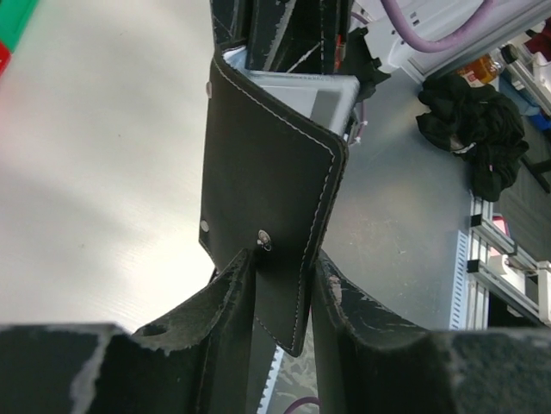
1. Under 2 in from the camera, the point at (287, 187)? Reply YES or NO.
NO.
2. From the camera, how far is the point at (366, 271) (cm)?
Approximately 60.0 cm.
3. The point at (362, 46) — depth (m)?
Approximately 0.501 m.
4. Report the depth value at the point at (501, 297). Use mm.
Approximately 794 mm.
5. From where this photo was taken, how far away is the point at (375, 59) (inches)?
Approximately 19.5 in.
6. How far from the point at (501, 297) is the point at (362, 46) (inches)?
Approximately 24.9 in.
